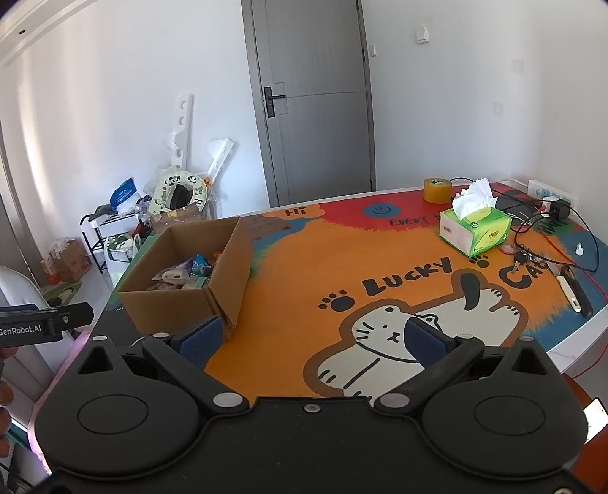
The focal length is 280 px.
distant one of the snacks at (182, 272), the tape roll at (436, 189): tape roll
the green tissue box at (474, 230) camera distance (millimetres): 444
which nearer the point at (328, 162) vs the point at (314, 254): point at (314, 254)
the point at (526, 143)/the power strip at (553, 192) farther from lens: point at (526, 143)
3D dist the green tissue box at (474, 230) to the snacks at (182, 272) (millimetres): 495
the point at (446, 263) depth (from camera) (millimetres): 470
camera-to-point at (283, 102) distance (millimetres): 1837
